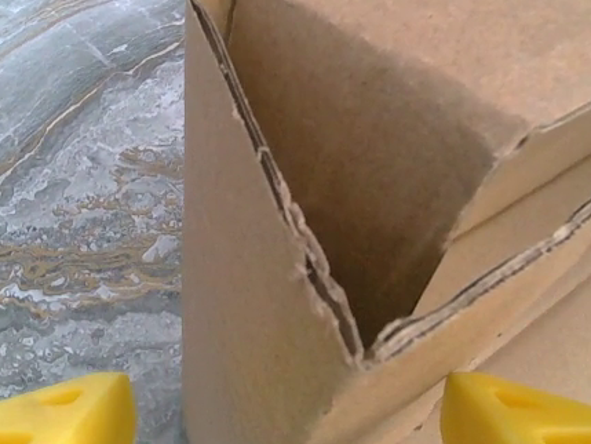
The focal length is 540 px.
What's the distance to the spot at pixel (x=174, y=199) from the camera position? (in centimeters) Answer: 23.6 cm
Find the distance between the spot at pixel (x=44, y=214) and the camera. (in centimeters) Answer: 21.6 cm
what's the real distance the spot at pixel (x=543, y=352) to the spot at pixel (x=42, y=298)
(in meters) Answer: 0.201 m
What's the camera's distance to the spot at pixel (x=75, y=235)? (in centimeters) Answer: 21.5 cm
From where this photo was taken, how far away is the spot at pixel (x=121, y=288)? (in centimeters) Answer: 21.0 cm
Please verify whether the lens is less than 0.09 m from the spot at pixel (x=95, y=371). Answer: nope
